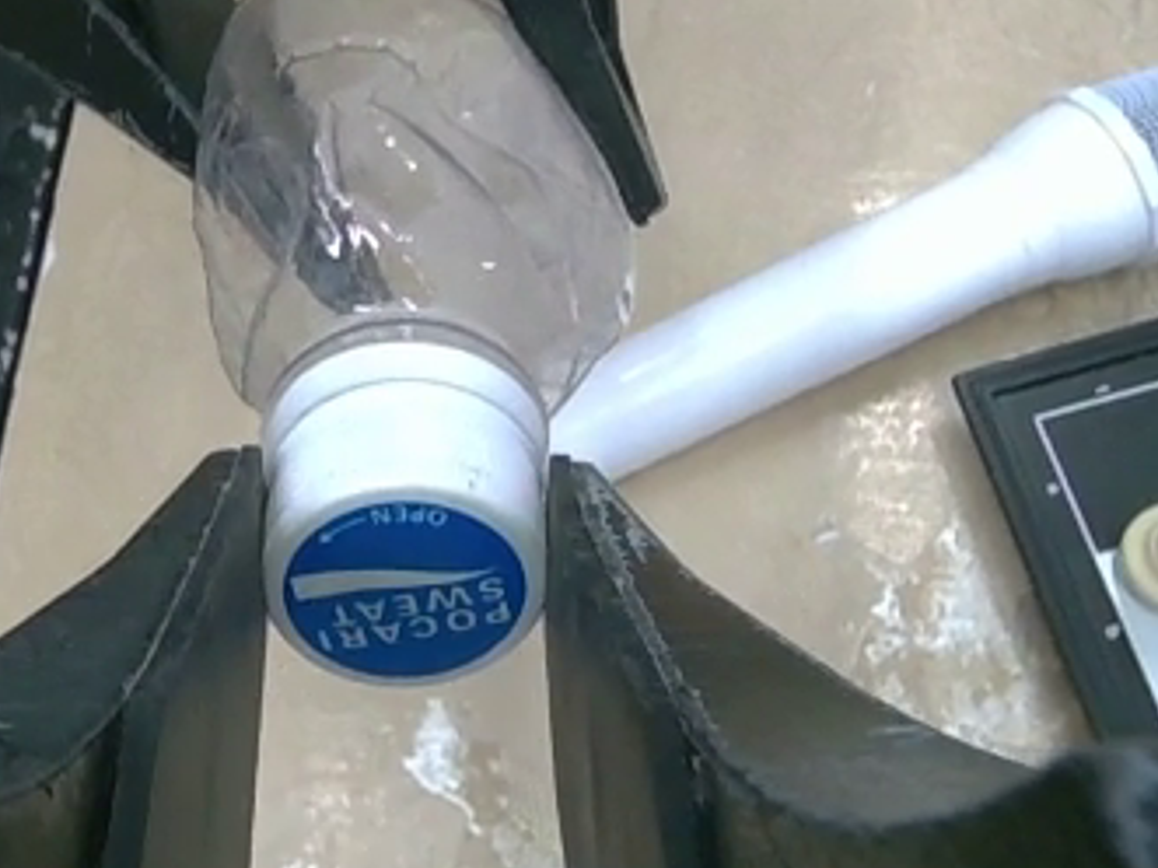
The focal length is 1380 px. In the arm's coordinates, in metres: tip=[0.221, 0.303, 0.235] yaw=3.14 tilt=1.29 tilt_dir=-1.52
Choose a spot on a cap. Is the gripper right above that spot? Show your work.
Cap: at (407, 453)
Spot straight below the gripper: (409, 491)
Gap right in the picture ≈ 0.003 m
Gap up in the picture ≈ -0.001 m
Picture right, in the arm's axes = (cos(yaw), sin(yaw)) = (cos(3.14), sin(3.14)) = (-1.000, 0.002)
Picture up, in the arm's axes = (-sin(yaw), cos(yaw)) = (-0.002, -1.000)
Move = gap right × picture right + gap up × picture up = 0.003 × (-1.000, 0.002) + (-0.001) × (-0.002, -1.000) = (-0.003, 0.001) m
New position = tip + move = (0.221, 0.303) + (-0.003, 0.001) = (0.218, 0.304) m
Length of the move = √((-0.003)² + 0.001²) = 0.003 m
Lined up (within 0.02 m)? 0.003 < 0.02, so yes
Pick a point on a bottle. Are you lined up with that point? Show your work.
Bottle: at (407, 208)
Spot straight below the gripper: (409, 491)
Gap right in the picture ≈ 0.000 m
Gap up in the picture ≈ 0.034 m
Picture right, in the arm's axes = (cos(yaw), sin(yaw)) = (cos(3.14), sin(3.14)) = (-1.000, 0.002)
Picture up, in the arm's axes = (-sin(yaw), cos(yaw)) = (-0.002, -1.000)
Move = gap right × picture right + gap up × picture up = 0.000 × (-1.000, 0.002) + 0.034 × (-0.002, -1.000) = (0.000, -0.034) m
New position = tip + move = (0.221, 0.303) + (0.000, -0.034) = (0.221, 0.269) m
Length of the move = √(0.000² + (-0.034)²) = 0.034 m
Lined up (within 0.02 m)? 0.034 ≥ 0.02, so no
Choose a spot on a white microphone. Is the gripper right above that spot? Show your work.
White microphone: at (1121, 166)
Spot straight below the gripper: (409, 491)
Gap right in the picture ≈ 0.144 m
Gap up in the picture ≈ 0.124 m
Picture right, in the arm's axes = (cos(yaw), sin(yaw)) = (cos(3.14), sin(3.14)) = (-1.000, 0.002)
Picture up, in the arm's axes = (-sin(yaw), cos(yaw)) = (-0.002, -1.000)
Move = gap right × picture right + gap up × picture up = 0.144 × (-1.000, 0.002) + 0.124 × (-0.002, -1.000) = (-0.144, -0.124) m
New position = tip + move = (0.221, 0.303) + (-0.144, -0.124) = (0.077, 0.179) m
Length of the move = √((-0.144)² + (-0.124)²) = 0.190 m
Lined up (within 0.02 m)? 0.190 ≥ 0.02, so no
